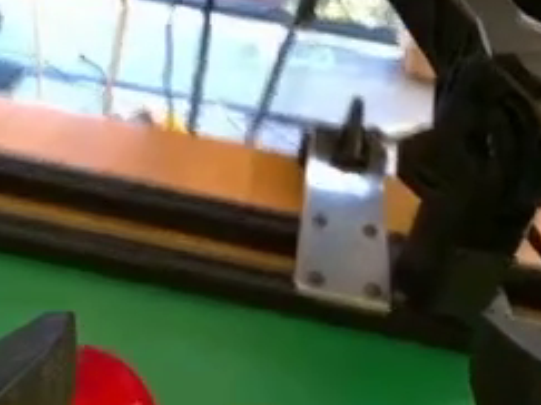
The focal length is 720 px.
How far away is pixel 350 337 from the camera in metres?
0.380

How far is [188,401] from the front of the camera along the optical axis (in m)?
0.323

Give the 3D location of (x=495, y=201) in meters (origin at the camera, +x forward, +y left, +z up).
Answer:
(0.338, -0.102, 0.000)

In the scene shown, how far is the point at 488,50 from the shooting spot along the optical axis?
332mm

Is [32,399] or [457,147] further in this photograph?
[457,147]

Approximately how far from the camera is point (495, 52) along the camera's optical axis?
0.329 metres

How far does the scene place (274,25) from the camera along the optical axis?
282.7 centimetres

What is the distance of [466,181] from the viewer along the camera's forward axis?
34.3 centimetres

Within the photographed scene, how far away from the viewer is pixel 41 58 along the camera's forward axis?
2.204 meters

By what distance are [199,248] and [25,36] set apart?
6.985 feet

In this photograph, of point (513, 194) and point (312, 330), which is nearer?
point (513, 194)

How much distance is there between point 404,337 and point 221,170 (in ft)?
0.557

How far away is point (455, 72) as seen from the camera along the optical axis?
1.143 feet

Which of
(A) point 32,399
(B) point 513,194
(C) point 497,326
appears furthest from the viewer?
(B) point 513,194

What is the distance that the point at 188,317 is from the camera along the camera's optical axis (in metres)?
0.367

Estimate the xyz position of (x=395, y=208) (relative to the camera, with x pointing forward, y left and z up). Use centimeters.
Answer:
(47.6, -8.0, -0.4)

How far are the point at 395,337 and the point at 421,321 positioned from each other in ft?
0.053

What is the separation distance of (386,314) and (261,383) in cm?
8.1

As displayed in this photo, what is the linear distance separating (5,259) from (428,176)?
223 mm

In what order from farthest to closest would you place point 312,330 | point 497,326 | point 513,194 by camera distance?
point 312,330, point 513,194, point 497,326

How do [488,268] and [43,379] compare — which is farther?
[488,268]

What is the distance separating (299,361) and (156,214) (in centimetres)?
12.3

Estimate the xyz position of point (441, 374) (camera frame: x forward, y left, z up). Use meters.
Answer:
(0.370, -0.086, -0.087)
